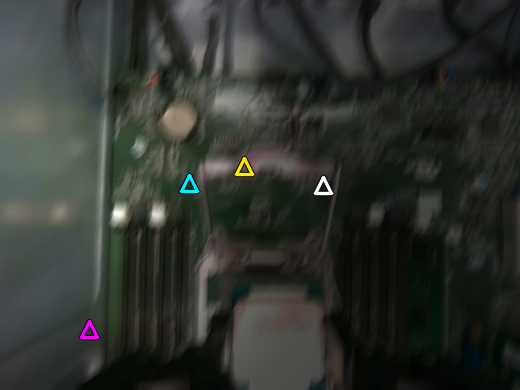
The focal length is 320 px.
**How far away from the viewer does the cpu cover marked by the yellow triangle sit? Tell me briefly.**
Close to 7.3 inches.

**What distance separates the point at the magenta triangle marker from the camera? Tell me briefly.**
About 6.7 inches.

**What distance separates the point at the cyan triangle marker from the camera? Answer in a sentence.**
The point at the cyan triangle marker sits about 7.4 inches away.

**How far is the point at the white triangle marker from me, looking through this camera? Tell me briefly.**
Looks like 7.3 inches.

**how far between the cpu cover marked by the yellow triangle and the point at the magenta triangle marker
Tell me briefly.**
Somewhere around 4.8 inches.

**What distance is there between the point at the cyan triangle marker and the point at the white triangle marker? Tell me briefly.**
approx 3.1 inches

